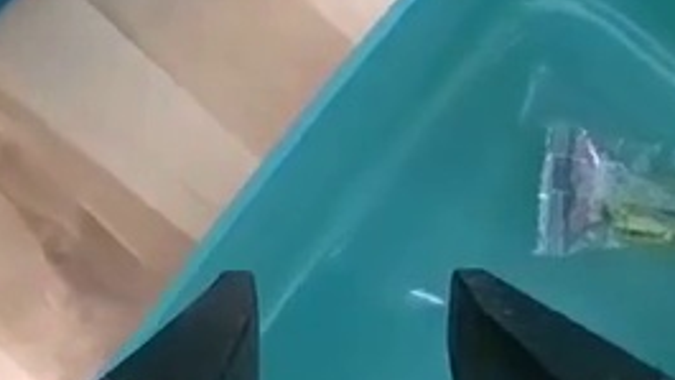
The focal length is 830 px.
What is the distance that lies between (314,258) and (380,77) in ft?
0.214

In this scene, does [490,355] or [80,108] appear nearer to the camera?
[490,355]

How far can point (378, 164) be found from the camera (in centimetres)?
23.3

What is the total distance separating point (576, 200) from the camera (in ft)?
0.780

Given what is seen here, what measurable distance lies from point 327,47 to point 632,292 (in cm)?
11.1

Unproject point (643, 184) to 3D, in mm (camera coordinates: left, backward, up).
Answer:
(-86, -238, 2)

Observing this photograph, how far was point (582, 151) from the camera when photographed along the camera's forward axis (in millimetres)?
239

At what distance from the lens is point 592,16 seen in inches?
9.54

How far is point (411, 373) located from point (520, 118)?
78mm

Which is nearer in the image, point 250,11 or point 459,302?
point 459,302

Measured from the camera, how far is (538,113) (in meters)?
0.240

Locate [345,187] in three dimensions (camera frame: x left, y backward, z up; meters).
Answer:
(-0.002, -0.228, 0.001)

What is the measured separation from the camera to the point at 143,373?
7.3 cm

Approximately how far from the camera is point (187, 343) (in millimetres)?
81

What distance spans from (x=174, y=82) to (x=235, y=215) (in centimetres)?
9.4

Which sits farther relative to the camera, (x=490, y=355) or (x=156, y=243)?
(x=156, y=243)

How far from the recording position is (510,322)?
91 mm

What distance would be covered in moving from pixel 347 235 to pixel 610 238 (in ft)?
0.243

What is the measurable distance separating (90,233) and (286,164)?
93mm

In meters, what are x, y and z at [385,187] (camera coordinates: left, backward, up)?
(-0.013, -0.235, 0.001)

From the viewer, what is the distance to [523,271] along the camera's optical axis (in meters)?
0.236
